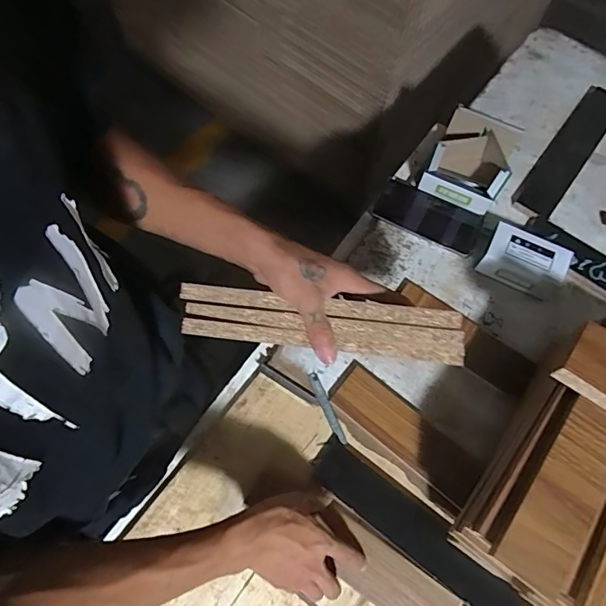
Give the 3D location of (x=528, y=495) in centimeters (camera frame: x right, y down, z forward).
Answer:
(21.1, 18.0, 43.2)

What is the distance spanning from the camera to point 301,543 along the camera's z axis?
0.479 metres

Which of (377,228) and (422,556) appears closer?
(422,556)

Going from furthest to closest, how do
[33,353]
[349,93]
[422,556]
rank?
[349,93] > [422,556] > [33,353]

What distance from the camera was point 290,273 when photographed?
416 mm

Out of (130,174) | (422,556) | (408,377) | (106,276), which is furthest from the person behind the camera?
(408,377)

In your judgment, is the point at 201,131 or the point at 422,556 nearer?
the point at 422,556

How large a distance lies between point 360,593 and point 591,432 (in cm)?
31.3

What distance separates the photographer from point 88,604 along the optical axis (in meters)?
0.356

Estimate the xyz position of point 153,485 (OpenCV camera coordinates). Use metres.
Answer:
(-0.184, 0.225, 0.570)

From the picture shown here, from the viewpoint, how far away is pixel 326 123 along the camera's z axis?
4.185ft

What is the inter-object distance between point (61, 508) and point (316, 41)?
108.4cm

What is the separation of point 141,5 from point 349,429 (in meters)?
1.591

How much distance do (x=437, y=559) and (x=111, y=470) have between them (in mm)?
393

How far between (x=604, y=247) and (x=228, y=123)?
4.373 feet

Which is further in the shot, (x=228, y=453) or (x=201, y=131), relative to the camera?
(x=201, y=131)

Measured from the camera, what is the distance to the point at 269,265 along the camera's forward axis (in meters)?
0.420

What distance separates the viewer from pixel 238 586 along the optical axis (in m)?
0.555

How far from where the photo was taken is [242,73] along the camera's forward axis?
4.532ft

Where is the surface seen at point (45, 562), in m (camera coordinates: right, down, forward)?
(-0.205, 0.207, 0.368)

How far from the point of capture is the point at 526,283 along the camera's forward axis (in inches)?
25.88

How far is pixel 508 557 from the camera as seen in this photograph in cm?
41.2

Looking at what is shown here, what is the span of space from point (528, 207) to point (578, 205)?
3.34 inches
